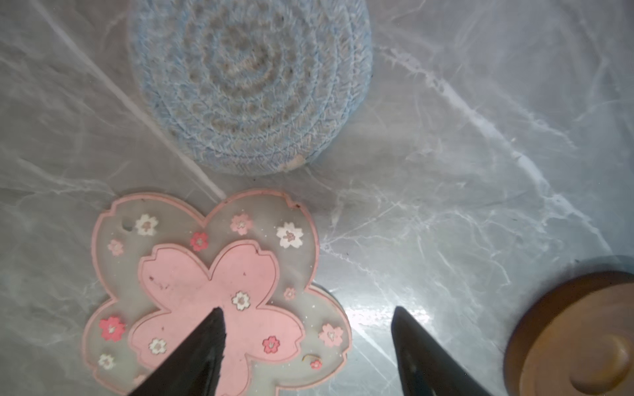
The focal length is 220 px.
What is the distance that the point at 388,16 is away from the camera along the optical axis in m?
0.104

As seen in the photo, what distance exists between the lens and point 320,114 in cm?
10.6

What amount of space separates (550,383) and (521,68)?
0.564 feet

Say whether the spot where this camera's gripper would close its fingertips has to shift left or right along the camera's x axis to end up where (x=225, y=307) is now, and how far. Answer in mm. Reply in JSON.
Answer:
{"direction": "left", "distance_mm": 48}

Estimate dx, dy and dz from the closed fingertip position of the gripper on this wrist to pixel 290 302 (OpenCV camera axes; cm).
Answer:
(-1.0, 0.8, 3.6)

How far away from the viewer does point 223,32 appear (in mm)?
98

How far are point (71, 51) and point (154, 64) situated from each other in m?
0.042

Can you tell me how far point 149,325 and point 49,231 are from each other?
7.0 centimetres

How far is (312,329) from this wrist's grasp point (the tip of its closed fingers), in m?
0.047

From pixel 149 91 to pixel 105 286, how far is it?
10.2 centimetres

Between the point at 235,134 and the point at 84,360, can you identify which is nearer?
the point at 235,134

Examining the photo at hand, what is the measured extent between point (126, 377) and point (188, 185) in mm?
119

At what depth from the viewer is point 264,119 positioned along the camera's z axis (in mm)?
105

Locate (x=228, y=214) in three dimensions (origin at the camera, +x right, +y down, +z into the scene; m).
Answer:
(-0.043, 0.010, 0.119)

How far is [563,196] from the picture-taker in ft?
0.404

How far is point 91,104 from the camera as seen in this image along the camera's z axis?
0.351ft

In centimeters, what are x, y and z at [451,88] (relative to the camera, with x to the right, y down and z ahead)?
(7.2, -4.9, 11.1)

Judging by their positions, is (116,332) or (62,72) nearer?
(62,72)

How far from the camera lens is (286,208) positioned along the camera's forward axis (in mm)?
119

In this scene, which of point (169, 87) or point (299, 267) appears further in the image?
point (299, 267)

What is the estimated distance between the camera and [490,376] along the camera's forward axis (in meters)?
0.144

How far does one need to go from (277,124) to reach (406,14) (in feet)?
0.256

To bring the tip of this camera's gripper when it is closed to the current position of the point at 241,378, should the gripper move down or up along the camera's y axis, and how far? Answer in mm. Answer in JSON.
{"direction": "down", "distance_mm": 56}

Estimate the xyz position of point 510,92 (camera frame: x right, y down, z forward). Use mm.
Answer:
(102, -48, 112)

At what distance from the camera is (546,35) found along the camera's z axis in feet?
0.355
